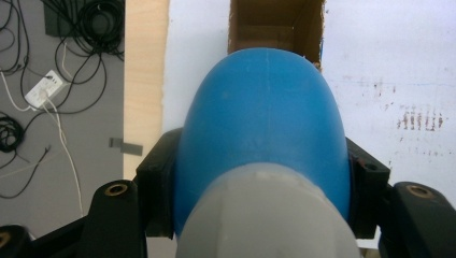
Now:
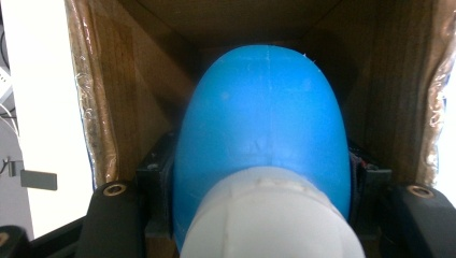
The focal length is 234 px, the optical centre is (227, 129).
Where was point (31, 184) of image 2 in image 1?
[126, 151]
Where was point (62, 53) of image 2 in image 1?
[157, 75]
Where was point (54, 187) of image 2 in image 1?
[140, 153]
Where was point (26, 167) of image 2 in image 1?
[124, 140]
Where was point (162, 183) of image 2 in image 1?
on the gripper
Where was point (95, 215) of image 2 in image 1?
on the gripper
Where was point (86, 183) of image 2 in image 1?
hidden
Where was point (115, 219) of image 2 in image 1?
on the gripper
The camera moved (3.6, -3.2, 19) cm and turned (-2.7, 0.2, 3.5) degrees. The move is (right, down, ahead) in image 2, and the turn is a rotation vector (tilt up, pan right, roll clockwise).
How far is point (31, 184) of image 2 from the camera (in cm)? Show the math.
In image 1: (126, 151)
Lens distortion: small
Corrected for the turn = (126, 151) rotated by (2.7, -0.2, -3.5) degrees = (127, 146)
Disparity in x = 127 - 31 = 96 px
Pixels from centre = 127 - 227 = -100 px
Depth = (focal length * move right - pixels from centre * move ahead) / disparity = (234 * 3.6 - (-100) * 19) / 96 = (842.4 - (-1900)) / 96 = 2742.4 / 96 = 28.6 cm
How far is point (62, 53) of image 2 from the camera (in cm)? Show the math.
In image 1: (157, 75)
Lens distortion: small
Corrected for the turn = (157, 75) rotated by (2.7, -0.2, -3.5) degrees = (152, 68)
Disparity in x = 152 - 62 = 90 px
Pixels from centre = 152 - 227 = -75 px
Depth = (focal length * move right - pixels from centre * move ahead) / disparity = (234 * 3.6 - (-75) * 19) / 90 = (842.4 - (-1425)) / 90 = 2267.4 / 90 = 25.2 cm
